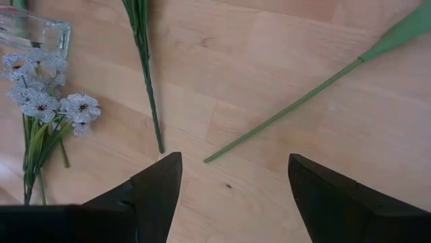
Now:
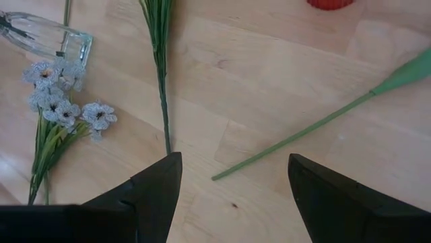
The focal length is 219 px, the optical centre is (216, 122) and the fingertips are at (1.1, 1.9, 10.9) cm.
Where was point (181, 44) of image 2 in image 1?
[162, 25]
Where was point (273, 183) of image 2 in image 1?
[266, 160]
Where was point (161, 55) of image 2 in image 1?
[142, 37]
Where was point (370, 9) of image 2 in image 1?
out of view
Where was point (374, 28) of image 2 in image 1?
out of view
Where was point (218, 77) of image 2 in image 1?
[203, 56]
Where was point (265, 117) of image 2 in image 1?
[253, 94]
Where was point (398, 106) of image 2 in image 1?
[388, 72]
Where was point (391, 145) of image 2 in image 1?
[383, 113]
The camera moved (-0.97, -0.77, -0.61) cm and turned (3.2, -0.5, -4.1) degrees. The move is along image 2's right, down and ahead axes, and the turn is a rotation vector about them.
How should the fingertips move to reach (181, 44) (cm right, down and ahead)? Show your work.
Match in image 1: (162, 25)
Lens distortion: small
With the camera's turn undone = (162, 25) rotated by (-3.2, 0.5, 4.1) degrees = (172, 36)
Parallax in x = 172 - 181 = -9 px, too small to triangulate
Depth: about 26.2 cm
Right of the camera = (x - centre x) * depth / focal length = (181 - 216) * 26.2 / 219 = -4.2 cm
Down from the camera = (y - centre y) * depth / focal length = (44 - 122) * 26.2 / 219 = -9.3 cm
Offset = (right, down, depth) - fingertips = (-4.2, -9.3, 26.2) - (1.1, 1.9, 10.9) = (-5.3, -11.2, 15.3) cm
Would the fingertips close on that exact spot? no
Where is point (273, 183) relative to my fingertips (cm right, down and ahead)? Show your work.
Match in image 1: (266, 160)
Lens distortion: small
With the camera's turn undone = (266, 160) rotated by (-3.2, 0.5, 4.1) degrees = (265, 176)
Parallax in x = 265 - 273 = -8 px, too small to triangulate
Depth: about 21.7 cm
Right of the camera = (x - centre x) * depth / focal length = (273 - 216) * 21.7 / 219 = 5.6 cm
Down from the camera = (y - centre y) * depth / focal length = (183 - 122) * 21.7 / 219 = 6.0 cm
Offset = (right, down, depth) - fingertips = (5.6, 6.0, 21.7) - (1.1, 1.9, 10.9) = (4.5, 4.1, 10.8) cm
Would the fingertips close on that exact spot? no
